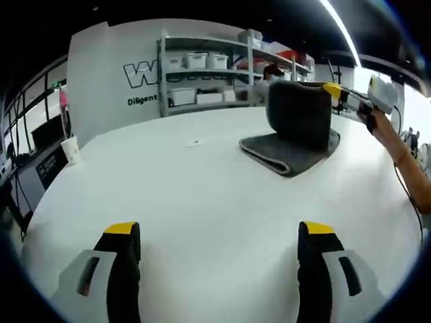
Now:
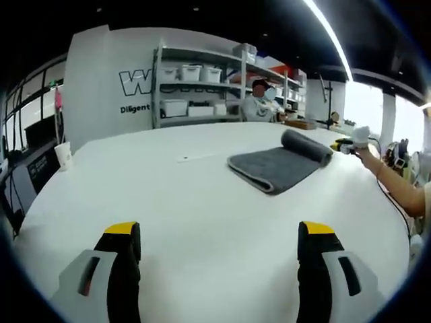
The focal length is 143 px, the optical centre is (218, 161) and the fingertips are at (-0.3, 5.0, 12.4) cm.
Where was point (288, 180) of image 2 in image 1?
[304, 162]
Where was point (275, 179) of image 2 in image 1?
[290, 161]
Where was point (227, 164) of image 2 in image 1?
[239, 146]
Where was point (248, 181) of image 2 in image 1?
[262, 163]
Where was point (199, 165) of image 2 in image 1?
[208, 150]
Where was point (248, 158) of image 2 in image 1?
[261, 140]
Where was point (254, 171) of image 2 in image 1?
[268, 153]
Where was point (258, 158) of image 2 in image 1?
[272, 140]
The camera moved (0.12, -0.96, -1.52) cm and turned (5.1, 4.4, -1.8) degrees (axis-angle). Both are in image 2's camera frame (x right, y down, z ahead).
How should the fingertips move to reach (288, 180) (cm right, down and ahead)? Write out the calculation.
Same point in image 1: (304, 162)
Lens distortion: too large to triangulate
Depth ≈ 26.0 cm
Right of the camera ≈ 14.0 cm
Down from the camera ≈ 3.7 cm
From the fingertips = (right, down, depth) - fingertips = (14.0, 3.7, 26.0) - (-0.3, 5.0, 12.4) = (14.3, -1.3, 13.6) cm
Would closing now pinch that exact spot? no
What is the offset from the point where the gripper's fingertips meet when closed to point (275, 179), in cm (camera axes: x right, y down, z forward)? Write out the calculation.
Same point in image 1: (290, 161)
Lens distortion: small
Corrected for the turn = (290, 161) rotated by (-5.1, -4.4, 1.8) degrees = (277, 176)
Disparity in y = 176 - 179 = -3 px, too small to triangulate
Depth ≈ 25.7 cm
Right of the camera ≈ 10.8 cm
Down from the camera ≈ 3.3 cm
From the fingertips = (right, down, depth) - fingertips = (10.8, 3.3, 25.7) - (-0.3, 5.0, 12.4) = (11.1, -1.7, 13.3) cm
Would closing now pinch that exact spot? no
